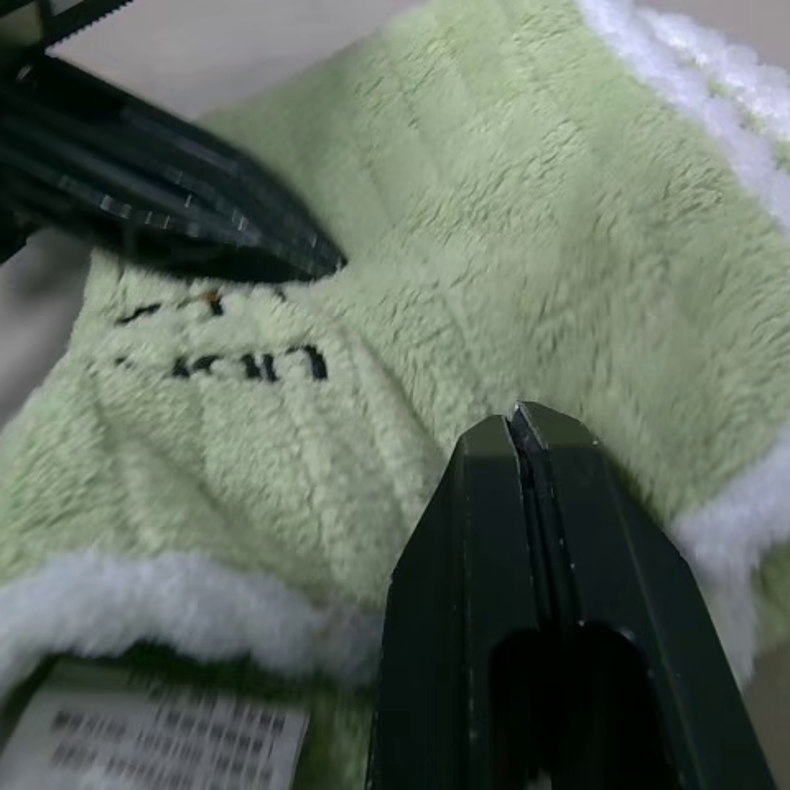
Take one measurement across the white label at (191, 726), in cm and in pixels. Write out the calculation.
Real span ≈ 2.7 cm
Endpoints: (18, 726), (305, 726)
Span in the image = 305 − 18 = 287 px
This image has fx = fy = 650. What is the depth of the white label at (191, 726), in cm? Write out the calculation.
Depth = focal length × real span ÷ span in the image = 650 × 2.7 ÷ 287 = 6.1 cm
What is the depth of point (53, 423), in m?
0.078
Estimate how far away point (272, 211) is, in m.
0.127
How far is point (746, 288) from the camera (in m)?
0.089
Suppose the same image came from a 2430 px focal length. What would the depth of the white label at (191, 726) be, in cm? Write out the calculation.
Depth = focal length × real span ÷ span in the image = 2430 × 2.7 ÷ 287 = 22.9 cm
